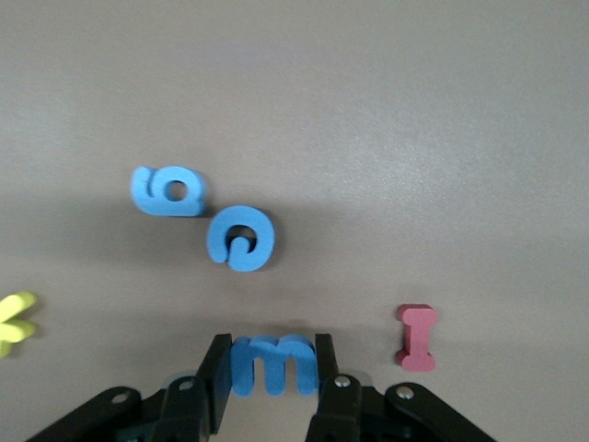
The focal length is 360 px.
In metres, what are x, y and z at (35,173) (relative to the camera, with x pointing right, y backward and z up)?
(-0.129, -0.174, 0.024)

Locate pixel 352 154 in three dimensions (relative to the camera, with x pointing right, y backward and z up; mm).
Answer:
(27, -173, 33)

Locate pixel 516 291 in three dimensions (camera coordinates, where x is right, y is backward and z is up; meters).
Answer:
(0.110, -0.177, -0.035)

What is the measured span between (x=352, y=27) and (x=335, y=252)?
0.109 meters

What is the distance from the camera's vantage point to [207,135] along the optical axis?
6.81 inches

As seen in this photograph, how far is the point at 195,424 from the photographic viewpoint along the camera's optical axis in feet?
0.294

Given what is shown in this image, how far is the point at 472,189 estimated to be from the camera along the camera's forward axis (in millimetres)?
174

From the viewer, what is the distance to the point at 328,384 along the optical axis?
0.377 ft

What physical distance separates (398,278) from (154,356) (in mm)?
130

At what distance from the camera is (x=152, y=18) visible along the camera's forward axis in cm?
16.9

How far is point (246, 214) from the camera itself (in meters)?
0.168

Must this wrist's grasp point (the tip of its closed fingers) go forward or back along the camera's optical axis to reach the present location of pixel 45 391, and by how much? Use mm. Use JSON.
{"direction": "forward", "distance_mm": 19}

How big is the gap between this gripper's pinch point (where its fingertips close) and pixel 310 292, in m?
0.034

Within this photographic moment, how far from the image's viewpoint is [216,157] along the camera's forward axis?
174 mm

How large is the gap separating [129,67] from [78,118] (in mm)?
35

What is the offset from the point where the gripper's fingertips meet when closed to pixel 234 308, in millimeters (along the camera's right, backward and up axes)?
(-21, -15, 17)

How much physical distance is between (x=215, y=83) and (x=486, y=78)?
0.427 ft

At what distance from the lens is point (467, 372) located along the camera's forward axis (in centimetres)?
18.0

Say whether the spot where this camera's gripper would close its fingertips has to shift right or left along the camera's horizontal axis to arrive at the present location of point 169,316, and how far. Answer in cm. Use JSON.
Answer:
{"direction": "left", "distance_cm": 5.3}

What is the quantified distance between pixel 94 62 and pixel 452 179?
0.600 ft

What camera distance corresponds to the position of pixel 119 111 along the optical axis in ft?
0.565

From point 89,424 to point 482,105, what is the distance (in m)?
0.198
